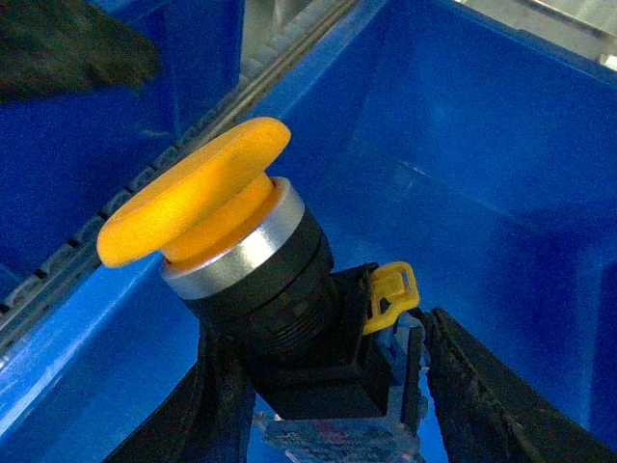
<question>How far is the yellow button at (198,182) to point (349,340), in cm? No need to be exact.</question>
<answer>4 cm</answer>
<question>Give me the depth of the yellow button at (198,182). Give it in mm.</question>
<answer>66 mm</answer>
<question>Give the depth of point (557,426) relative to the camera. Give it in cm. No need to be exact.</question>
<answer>6 cm</answer>
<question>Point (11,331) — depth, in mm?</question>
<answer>323 mm</answer>
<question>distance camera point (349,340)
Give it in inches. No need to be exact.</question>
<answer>3 in</answer>
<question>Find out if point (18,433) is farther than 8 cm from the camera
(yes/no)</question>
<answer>Yes</answer>
